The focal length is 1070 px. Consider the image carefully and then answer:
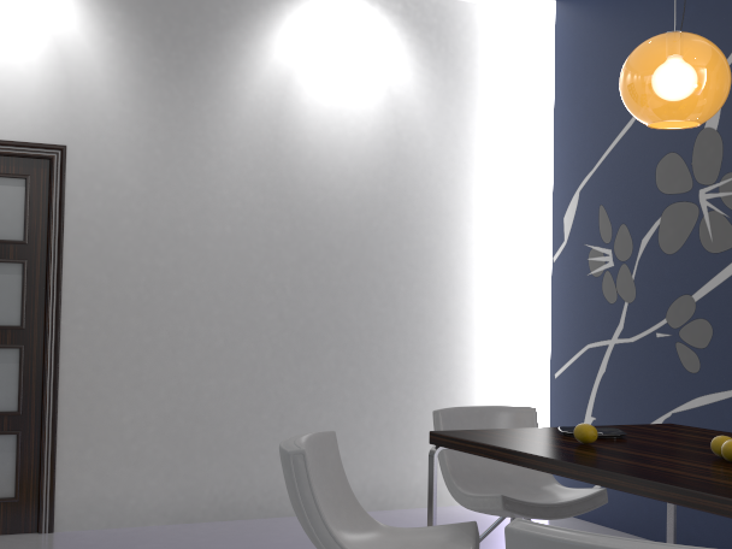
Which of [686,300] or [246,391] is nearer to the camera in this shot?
[686,300]

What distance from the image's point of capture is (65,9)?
225 inches

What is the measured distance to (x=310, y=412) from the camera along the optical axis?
6.29 meters

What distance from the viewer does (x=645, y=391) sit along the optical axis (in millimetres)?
5914

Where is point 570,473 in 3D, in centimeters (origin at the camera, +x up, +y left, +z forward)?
(-58, -59, 313)

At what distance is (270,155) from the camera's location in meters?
6.21

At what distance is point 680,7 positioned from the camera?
5769mm

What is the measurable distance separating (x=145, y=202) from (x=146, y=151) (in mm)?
288

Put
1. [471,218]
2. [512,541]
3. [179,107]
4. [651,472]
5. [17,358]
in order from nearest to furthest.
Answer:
[512,541], [651,472], [17,358], [179,107], [471,218]

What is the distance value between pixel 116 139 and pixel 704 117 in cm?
338

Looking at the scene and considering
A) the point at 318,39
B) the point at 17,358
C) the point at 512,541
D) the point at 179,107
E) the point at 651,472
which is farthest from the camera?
the point at 318,39

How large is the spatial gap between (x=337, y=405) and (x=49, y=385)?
169cm

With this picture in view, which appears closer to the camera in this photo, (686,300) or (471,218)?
(686,300)

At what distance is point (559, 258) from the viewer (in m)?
6.65

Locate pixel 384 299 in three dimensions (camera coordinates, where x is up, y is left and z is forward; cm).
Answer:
(-15, -11, 653)

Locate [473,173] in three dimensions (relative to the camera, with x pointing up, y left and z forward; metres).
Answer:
(0.64, -0.69, 6.83)

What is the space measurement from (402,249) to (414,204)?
299mm

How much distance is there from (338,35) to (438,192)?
1.15m

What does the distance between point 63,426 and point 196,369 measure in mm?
792

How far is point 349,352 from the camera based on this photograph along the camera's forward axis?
642 cm

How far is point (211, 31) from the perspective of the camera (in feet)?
19.9

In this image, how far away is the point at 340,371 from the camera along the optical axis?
6.39 m
